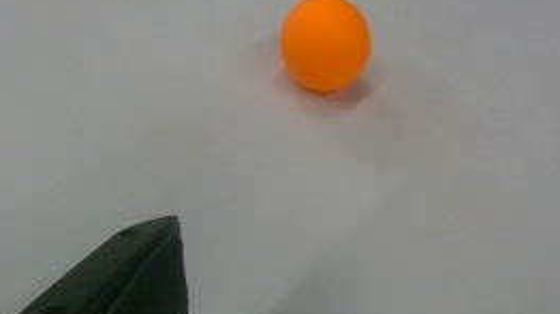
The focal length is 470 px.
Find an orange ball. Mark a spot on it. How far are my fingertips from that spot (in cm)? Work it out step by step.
Where the fingertips would meet: at (371, 240), depth ≈ 11.4 cm
Orange ball: at (325, 43), depth ≈ 18.8 cm
Forward = object depth - fingertip depth = 18.8 - 11.4 = 7.4 cm
Right of the fingertips ≈ -1.2 cm
Down from the fingertips ≈ -7.5 cm
Straight-line distance = sqrt(forward^2 + right^2 + down^2) = sqrt(7.4^2 + (-1.2)^2 + (-7.5)^2) = 10.6 cm
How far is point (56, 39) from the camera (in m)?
0.206
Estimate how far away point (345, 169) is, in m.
0.190
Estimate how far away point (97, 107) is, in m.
0.188
